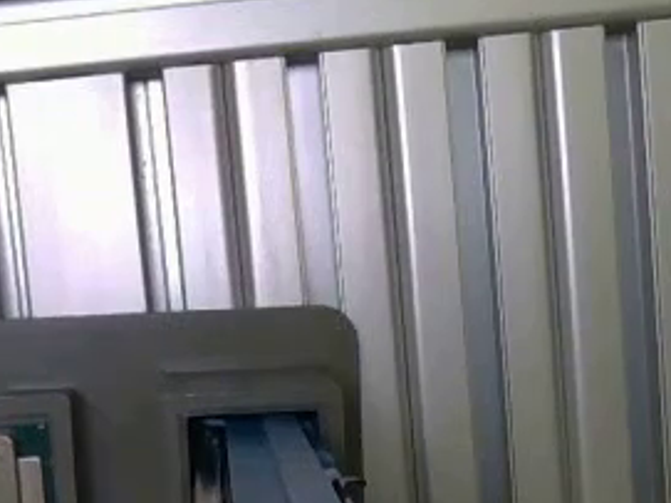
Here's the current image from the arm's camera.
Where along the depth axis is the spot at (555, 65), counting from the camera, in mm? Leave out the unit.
265
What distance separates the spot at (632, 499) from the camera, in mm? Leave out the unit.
262
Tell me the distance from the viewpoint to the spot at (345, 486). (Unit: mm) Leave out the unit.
179
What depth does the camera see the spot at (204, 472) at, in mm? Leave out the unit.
224
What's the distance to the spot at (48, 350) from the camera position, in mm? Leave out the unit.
233
